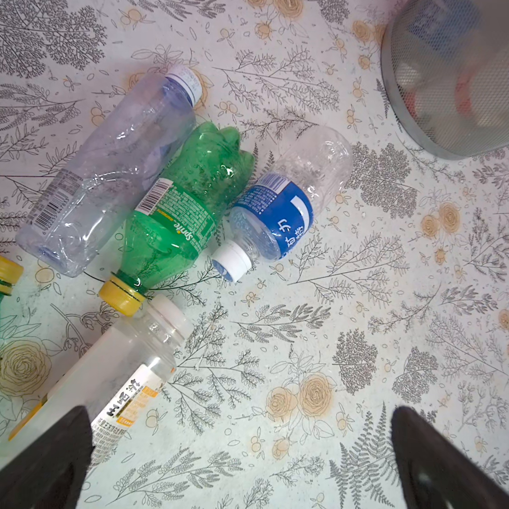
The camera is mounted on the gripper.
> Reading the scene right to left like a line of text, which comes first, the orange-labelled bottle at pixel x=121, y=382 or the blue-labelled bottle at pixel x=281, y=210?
The blue-labelled bottle.
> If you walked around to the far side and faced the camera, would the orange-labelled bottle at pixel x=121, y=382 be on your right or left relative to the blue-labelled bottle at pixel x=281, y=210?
Right.
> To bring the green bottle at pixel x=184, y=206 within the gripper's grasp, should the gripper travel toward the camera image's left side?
Yes.
